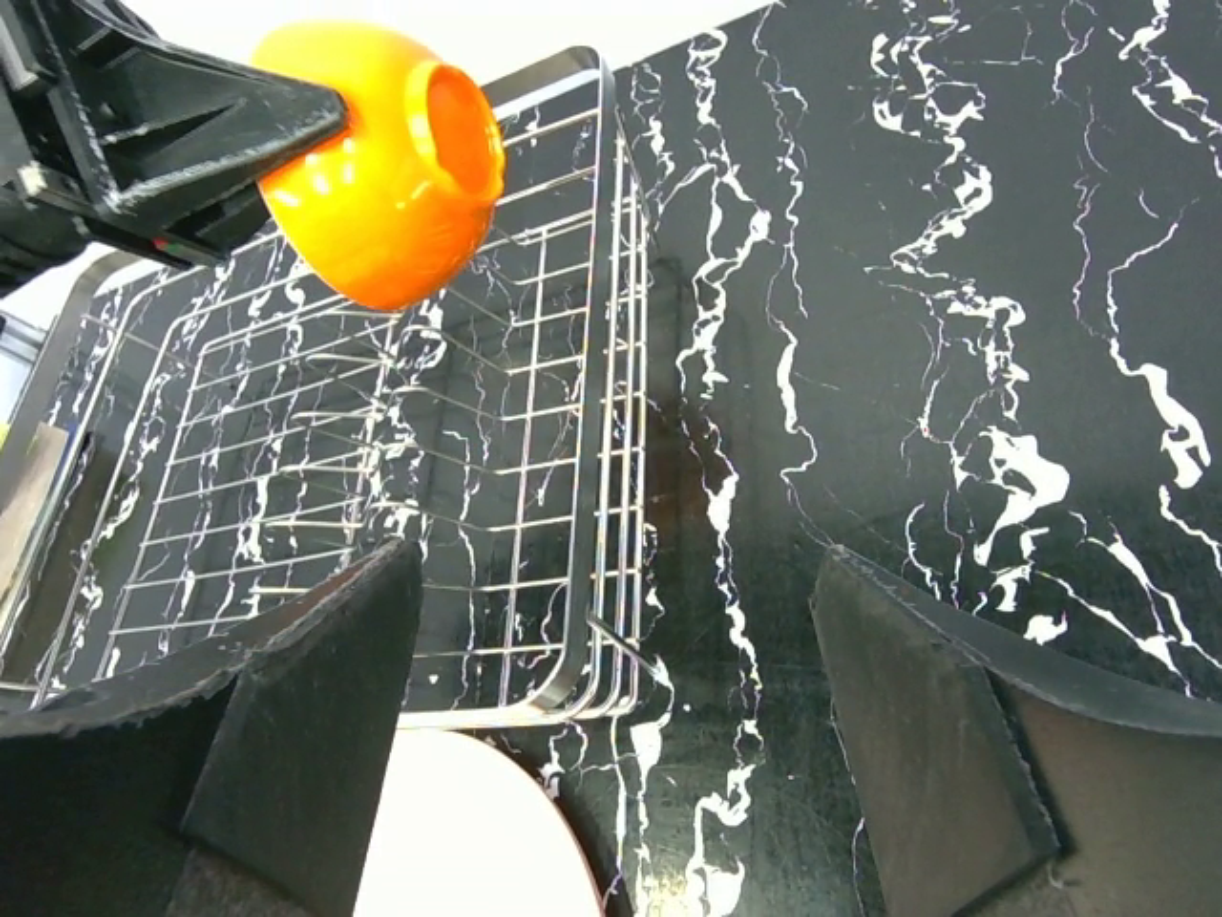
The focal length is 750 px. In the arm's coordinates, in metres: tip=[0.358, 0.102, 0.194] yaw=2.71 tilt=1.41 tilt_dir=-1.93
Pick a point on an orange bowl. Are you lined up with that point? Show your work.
Orange bowl: at (384, 209)
Where the gripper would land if it went straight down: (822, 723)
Error right in the picture: about -0.093 m
Error up in the picture: about 0.156 m
Picture right, in the arm's axes = (cos(yaw), sin(yaw)) = (cos(2.71), sin(2.71)) = (-0.908, 0.418)
Picture up, in the arm's axes = (-sin(yaw), cos(yaw)) = (-0.418, -0.908)
Move = error right * picture right + error up * picture up = -0.093 * (-0.908, 0.418) + 0.156 * (-0.418, -0.908) = (0.019, -0.181) m
Target = tip + move = (0.358, 0.102) + (0.019, -0.181) = (0.377, -0.079) m
Distance to move = sqrt(0.019^2 + (-0.181)^2) = 0.182 m
Lined up (within 0.02 m)? 0.182 >= 0.02, so no
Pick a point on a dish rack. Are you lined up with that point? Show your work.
Dish rack: at (468, 425)
Where the gripper would land if it went straight down: (822, 723)
Error right in the picture: about -0.178 m
Error up in the picture: about 0.184 m
Picture right, in the arm's axes = (cos(yaw), sin(yaw)) = (cos(2.71), sin(2.71)) = (-0.908, 0.418)
Picture up, in the arm's axes = (-sin(yaw), cos(yaw)) = (-0.418, -0.908)
Move = error right * picture right + error up * picture up = -0.178 * (-0.908, 0.418) + 0.184 * (-0.418, -0.908) = (0.085, -0.241) m
Target = tip + move = (0.358, 0.102) + (0.085, -0.241) = (0.443, -0.139) m
Distance to move = sqrt(0.085^2 + (-0.241)^2) = 0.256 m
Lined up (within 0.02 m)? 0.256 >= 0.02, so no
